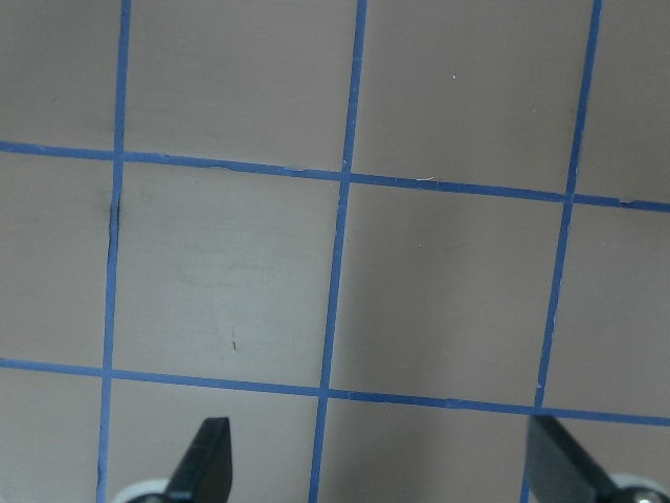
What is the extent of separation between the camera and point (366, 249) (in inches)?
20.59

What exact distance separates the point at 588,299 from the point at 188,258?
0.438m

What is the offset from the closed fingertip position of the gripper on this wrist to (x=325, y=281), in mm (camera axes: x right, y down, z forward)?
(-28, -25, 366)

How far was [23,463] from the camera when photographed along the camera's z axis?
1.791 ft

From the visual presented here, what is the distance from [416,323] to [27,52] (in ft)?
1.632

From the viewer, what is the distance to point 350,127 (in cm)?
50.9

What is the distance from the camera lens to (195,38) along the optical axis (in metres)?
0.498

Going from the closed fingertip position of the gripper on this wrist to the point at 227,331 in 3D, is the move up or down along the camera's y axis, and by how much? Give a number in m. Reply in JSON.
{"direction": "down", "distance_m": 0.031}

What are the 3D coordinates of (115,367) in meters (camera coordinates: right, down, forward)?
(-0.248, 0.129, 0.535)

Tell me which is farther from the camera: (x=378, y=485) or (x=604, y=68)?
(x=378, y=485)

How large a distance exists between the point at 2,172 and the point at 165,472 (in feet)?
1.222

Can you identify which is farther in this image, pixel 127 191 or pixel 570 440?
pixel 127 191

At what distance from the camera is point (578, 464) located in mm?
116

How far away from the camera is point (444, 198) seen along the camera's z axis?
0.518 metres

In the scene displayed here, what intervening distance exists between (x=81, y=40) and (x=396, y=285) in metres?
0.416

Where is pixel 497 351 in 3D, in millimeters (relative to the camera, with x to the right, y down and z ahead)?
(175, 112, 535)

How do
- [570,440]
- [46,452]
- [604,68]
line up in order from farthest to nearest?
[46,452]
[604,68]
[570,440]

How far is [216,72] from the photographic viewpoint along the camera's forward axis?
0.502m

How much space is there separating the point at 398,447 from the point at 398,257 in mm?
217

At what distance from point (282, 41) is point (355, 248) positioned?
0.228m

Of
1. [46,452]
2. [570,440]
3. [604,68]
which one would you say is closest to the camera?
[570,440]

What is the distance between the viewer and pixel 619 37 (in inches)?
19.70

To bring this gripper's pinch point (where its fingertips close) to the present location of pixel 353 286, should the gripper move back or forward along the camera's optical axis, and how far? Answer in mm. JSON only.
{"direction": "forward", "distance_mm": 367}

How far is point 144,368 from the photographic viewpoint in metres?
0.535

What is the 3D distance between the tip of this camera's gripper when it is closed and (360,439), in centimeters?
41.5

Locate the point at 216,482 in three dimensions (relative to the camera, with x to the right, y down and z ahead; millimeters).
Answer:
(-33, 62, 129)

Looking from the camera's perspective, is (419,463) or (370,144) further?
(419,463)
